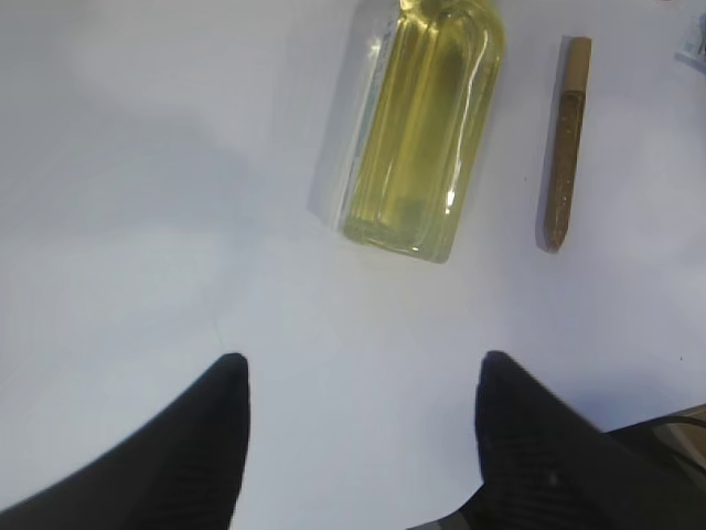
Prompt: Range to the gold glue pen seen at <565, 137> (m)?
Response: 0.330 metres

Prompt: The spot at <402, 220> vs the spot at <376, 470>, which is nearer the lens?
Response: the spot at <402, 220>

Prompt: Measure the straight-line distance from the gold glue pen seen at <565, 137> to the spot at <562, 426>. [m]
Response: 0.278 metres

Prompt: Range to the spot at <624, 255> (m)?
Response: 0.349 metres

